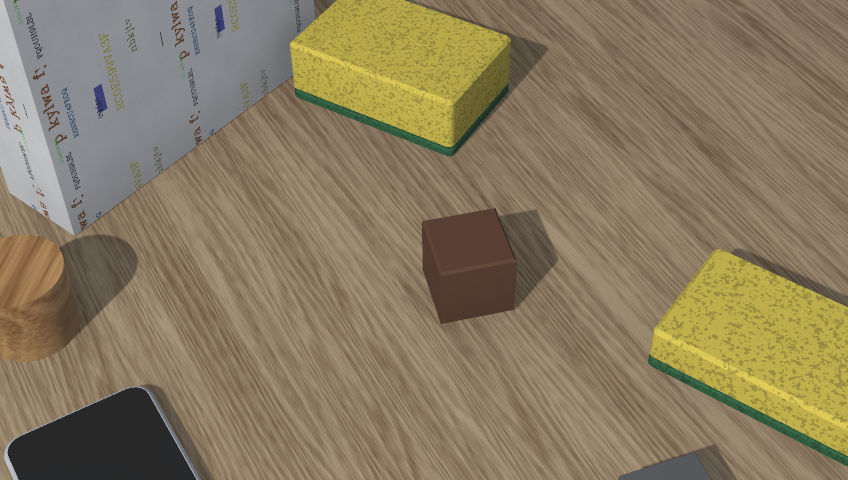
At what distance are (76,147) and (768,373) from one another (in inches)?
14.21

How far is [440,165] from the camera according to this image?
71.2cm

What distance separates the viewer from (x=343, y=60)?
71.4 centimetres

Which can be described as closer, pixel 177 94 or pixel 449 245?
pixel 449 245

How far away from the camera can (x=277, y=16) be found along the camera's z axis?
2.397ft

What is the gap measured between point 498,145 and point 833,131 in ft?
0.640

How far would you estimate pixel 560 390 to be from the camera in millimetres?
601

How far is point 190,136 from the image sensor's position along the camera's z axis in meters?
0.716

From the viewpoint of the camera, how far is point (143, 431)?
1.893ft

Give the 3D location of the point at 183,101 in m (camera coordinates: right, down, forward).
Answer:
(-0.134, -0.077, 0.697)

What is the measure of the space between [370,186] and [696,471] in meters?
0.252

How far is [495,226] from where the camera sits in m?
0.624

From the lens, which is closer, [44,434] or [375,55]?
[44,434]

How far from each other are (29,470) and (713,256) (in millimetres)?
341

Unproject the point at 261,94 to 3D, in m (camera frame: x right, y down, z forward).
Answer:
(-0.097, -0.087, 0.752)

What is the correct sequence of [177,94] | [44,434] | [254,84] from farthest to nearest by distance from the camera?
[254,84], [177,94], [44,434]

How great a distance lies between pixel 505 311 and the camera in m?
0.636

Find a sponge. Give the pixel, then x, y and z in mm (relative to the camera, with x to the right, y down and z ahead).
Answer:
(402, 70), at (-12, -96, 707)
